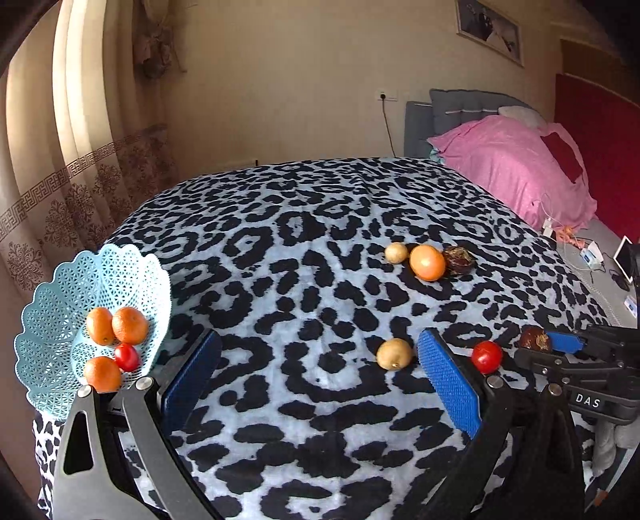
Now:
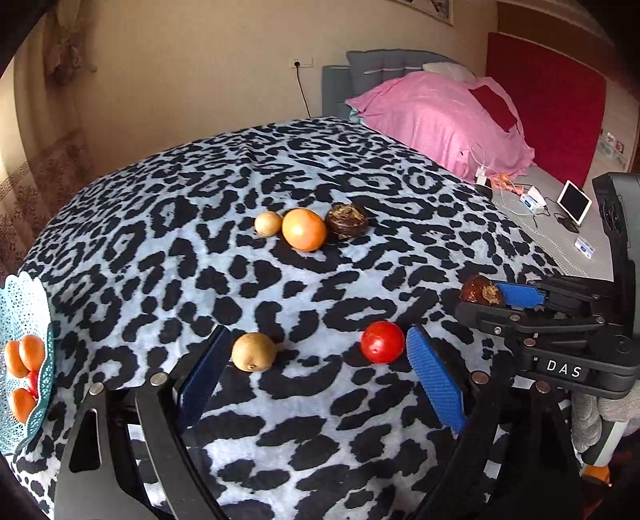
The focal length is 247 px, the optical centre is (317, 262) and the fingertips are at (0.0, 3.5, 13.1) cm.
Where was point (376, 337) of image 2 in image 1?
[486, 352]
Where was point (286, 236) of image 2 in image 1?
[413, 266]
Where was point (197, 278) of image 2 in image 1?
[335, 288]
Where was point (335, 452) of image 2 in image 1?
[450, 435]
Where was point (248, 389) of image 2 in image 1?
[383, 385]
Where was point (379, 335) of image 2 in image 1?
[488, 350]
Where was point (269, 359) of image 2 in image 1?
[407, 361]
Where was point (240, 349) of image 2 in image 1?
[388, 350]
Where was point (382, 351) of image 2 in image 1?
[488, 362]
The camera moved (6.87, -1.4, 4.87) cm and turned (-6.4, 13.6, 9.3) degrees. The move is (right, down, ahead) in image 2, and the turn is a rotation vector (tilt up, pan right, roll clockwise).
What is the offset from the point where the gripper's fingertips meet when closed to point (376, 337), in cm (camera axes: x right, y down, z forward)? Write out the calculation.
In image 1: (486, 352)
Lens distortion: too large to triangulate
Estimated depth: about 15.0 cm
Right of the camera: about 3.7 cm
Down from the camera: about 4.8 cm
Offset = (right, down, depth) - fingertips = (3.7, 4.8, 15.0) - (0.0, 3.5, 13.1) = (3.7, 1.3, 1.9) cm
Is that point where the fingertips would close? maybe
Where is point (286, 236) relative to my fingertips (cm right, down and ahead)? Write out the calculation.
In image 1: (413, 266)
Lens distortion: too large to triangulate
Estimated depth: about 21.9 cm
Right of the camera = (x - centre x) * depth / focal length = (286 - 317) * 21.9 / 247 = -2.7 cm
Down from the camera = (y - centre y) * depth / focal length = (236 - 262) * 21.9 / 247 = -2.3 cm
Offset = (right, down, depth) - fingertips = (-2.7, -2.3, 21.9) - (0.0, 3.5, 13.1) = (-2.7, -5.8, 8.8) cm
Is that point where the fingertips would close? no
